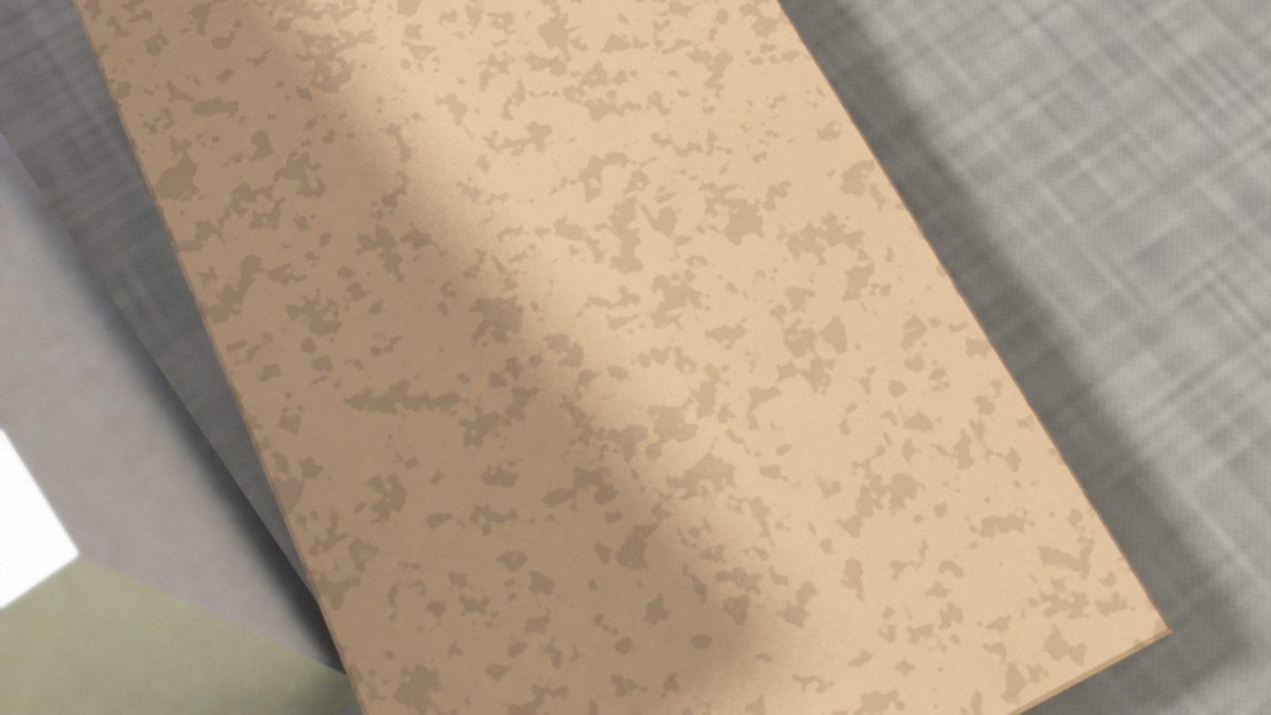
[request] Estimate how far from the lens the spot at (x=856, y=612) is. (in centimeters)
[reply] 18.5
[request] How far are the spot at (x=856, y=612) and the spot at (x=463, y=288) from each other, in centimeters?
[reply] 7.7
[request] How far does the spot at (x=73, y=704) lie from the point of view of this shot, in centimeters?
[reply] 13.1
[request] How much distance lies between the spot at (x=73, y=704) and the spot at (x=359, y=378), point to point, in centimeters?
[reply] 7.5
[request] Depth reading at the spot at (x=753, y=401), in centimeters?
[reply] 19.5
